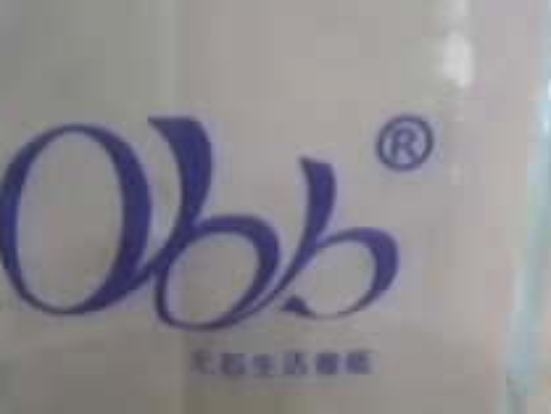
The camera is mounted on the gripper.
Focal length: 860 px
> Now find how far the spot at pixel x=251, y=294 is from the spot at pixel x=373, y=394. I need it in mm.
13 mm
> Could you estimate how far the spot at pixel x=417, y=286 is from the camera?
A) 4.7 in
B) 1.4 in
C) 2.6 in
C) 2.6 in
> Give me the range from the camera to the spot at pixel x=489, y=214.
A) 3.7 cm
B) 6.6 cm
B) 6.6 cm
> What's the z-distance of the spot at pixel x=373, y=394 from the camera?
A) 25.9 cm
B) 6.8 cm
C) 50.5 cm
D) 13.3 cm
B) 6.8 cm
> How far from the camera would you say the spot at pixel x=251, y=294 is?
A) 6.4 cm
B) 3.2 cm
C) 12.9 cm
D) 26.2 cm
A) 6.4 cm
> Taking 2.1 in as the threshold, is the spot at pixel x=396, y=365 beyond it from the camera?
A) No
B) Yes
B) Yes
